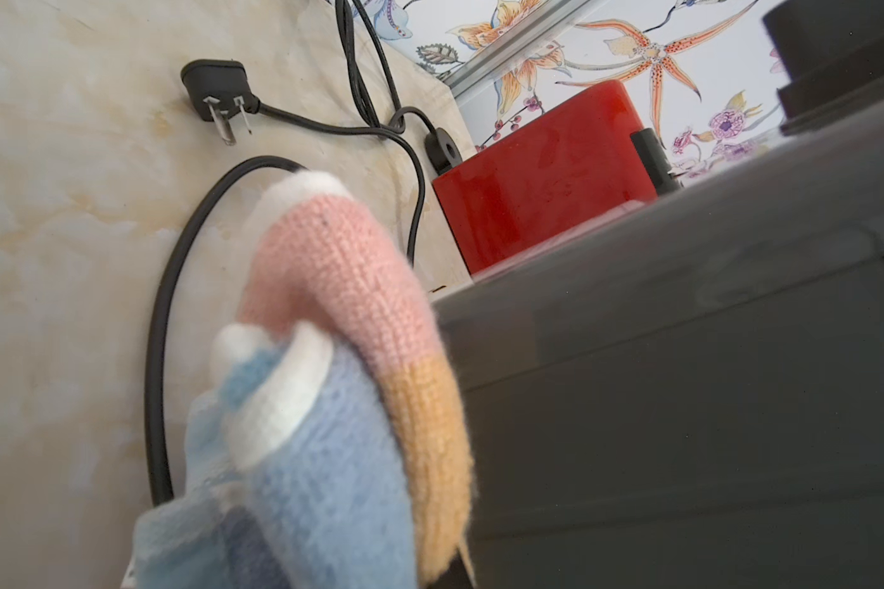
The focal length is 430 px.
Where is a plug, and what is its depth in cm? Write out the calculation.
Location: (213, 79)
Endpoints: (196, 110), (248, 86)
Size in the image = sqrt((248 - 196)**2 + (110 - 86)**2) = 57 px
Actual size ~ 3.0 cm
Distance from the camera = focal length * actual size / size in the image = 430 * 3.0 / 57 = 22.6 cm
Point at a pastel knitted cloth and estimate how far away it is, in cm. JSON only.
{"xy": [331, 274], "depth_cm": 6.4}
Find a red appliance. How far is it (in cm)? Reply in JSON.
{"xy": [551, 177], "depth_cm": 41.6}
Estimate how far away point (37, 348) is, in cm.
13.7
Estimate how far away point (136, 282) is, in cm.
17.1
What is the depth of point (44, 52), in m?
0.18
